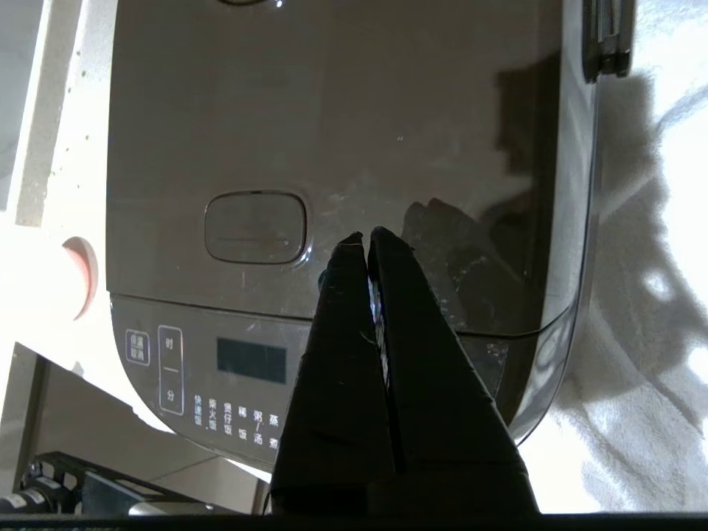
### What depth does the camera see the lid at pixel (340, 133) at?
0.184 metres.

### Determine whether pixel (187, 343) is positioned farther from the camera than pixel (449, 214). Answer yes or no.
Yes.

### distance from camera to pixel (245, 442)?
0.216 metres.

